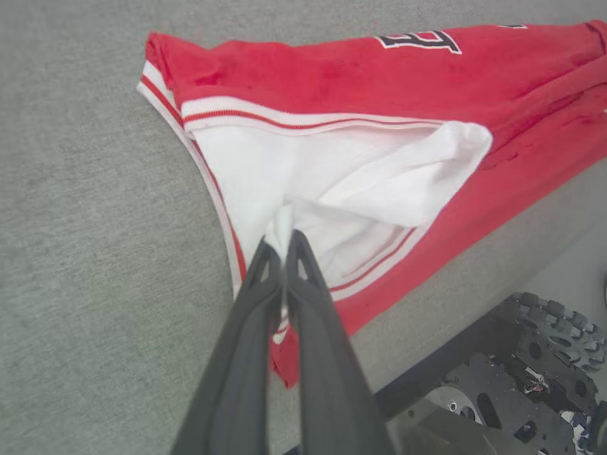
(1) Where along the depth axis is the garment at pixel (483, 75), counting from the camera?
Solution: 229 mm.
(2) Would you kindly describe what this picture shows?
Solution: A gripper is pinching the white fabric of a red and white garment on a grey surface, with some black mechanical parts at the lower right.
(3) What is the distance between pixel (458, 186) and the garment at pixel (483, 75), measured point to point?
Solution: 111 mm.
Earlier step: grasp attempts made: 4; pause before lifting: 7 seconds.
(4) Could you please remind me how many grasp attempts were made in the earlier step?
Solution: 4 grasp attempts.
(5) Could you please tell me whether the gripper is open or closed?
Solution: It looks closed.
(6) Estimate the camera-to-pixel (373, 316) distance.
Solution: 192 mm.
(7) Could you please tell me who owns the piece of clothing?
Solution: I'm afraid the photo can't tell me who owns it.
